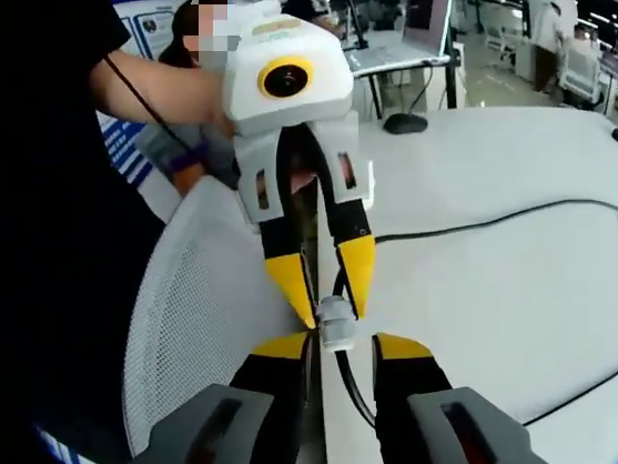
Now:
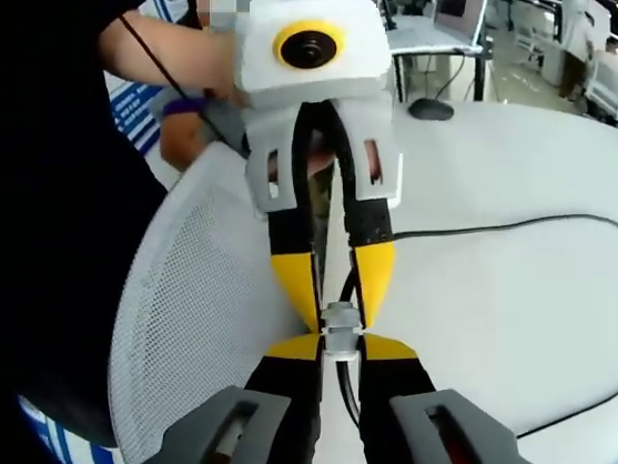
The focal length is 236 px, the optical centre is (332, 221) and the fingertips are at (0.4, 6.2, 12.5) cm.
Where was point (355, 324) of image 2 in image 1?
[348, 315]
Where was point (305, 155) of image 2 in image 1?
[288, 173]
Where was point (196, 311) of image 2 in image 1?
[205, 328]
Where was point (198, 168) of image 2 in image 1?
[192, 198]
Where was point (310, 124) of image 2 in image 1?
[290, 146]
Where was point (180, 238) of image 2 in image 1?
[181, 264]
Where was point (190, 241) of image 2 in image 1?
[191, 266]
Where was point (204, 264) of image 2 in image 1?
[206, 286]
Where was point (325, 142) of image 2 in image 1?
[305, 161]
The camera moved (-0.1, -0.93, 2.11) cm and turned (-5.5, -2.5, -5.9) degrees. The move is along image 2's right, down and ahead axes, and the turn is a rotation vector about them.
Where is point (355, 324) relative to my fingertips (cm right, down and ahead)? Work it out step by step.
Match in image 1: (348, 315)
Lens distortion: small
Corrected for the turn = (348, 315) rotated by (5.5, 2.5, 5.9) degrees = (349, 292)
Parallax in y = 292 - 324 = -32 px
Pixels from centre = 292 - 221 = 71 px
Depth = (focal length · move down - pixels from centre · move ahead) / parallax = (236 · (-0.93) - 71 · 2.11) / (-32) = (-219.48 - 149.81) / (-32) = -369.29 / (-32) = 11.5 cm
Right of the camera ≈ 1.2 cm
Down from the camera ≈ 5.4 cm
Offset = (right, down, depth) - fingertips = (1.2, 5.4, 11.5) - (0.4, 6.2, 12.5) = (0.8, -0.8, -1.0) cm
Between the fingers? yes
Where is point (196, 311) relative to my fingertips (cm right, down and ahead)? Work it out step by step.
Match in image 1: (205, 328)
Lens distortion: too large to triangulate
Estimated depth ≈ 20.2 cm
Right of the camera ≈ -14.1 cm
Down from the camera ≈ 9.3 cm
Offset = (right, down, depth) - fingertips = (-14.1, 9.3, 20.2) - (0.4, 6.2, 12.5) = (-14.5, 3.1, 7.7) cm
Between the fingers? no
